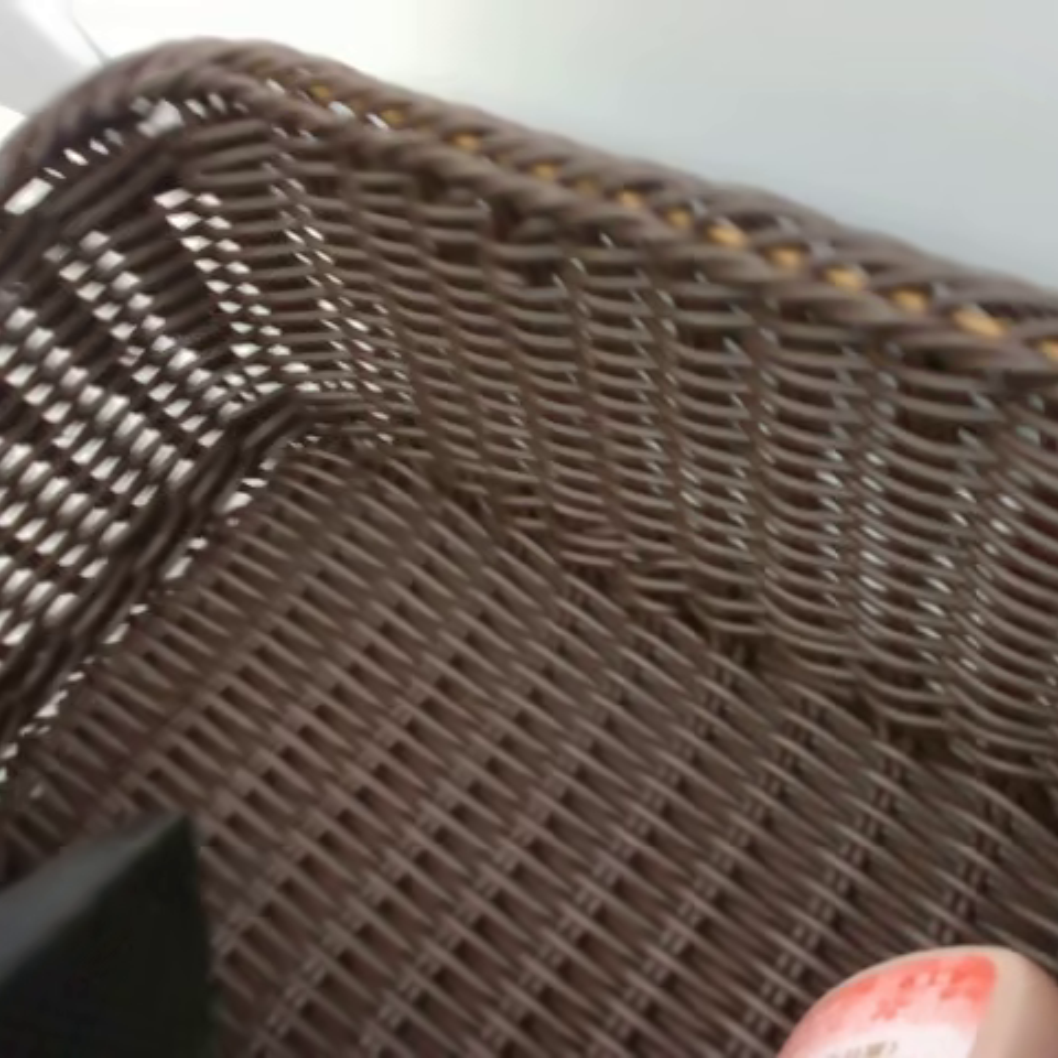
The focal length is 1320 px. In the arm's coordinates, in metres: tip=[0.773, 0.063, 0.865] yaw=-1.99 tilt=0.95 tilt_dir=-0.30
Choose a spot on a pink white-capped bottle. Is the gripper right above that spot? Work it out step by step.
Pink white-capped bottle: pixel (937, 1017)
Where the gripper would land: below the picture
Error right in the picture ≈ 0.016 m
Error up in the picture ≈ 0.006 m
Picture right, in the arm's axes = (cos(yaw), sin(yaw)) = (cos(-1.99), sin(-1.99)) = (-0.407, -0.913)
Picture up, in the arm's axes = (-sin(yaw), cos(yaw)) = (0.913, -0.407)
Move = error right · picture right + error up · picture up = 0.016 · (-0.407, -0.913) + 0.006 · (0.913, -0.407) = (-0.001, -0.017) m
New position = tip + move = (0.773, 0.063) + (-0.001, -0.017) = (0.772, 0.046) m
Distance to move = √((-0.001)² + (-0.017)²) = 0.017 m
Lined up (within 0.02 m)? 0.017 < 0.02, so yes
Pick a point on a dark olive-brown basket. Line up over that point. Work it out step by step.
Dark olive-brown basket: pixel (653, 554)
Where the gripper would land: below the picture
Error right in the picture ≈ -0.033 m
Error up in the picture ≈ 0.109 m
Picture right, in the arm's axes = (cos(yaw), sin(yaw)) = (cos(-1.99), sin(-1.99)) = (-0.407, -0.913)
Picture up, in the arm's axes = (-sin(yaw), cos(yaw)) = (0.913, -0.407)
Move = error right · picture right + error up · picture up = -0.033 · (-0.407, -0.913) + 0.109 · (0.913, -0.407) = (0.113, -0.014) m
New position = tip + move = (0.773, 0.063) + (0.113, -0.014) = (0.886, 0.049) m
Distance to move = √(0.113² + (-0.014)²) = 0.114 m
Already lined up (within 0.02 m)? 0.114 ≥ 0.02, so no
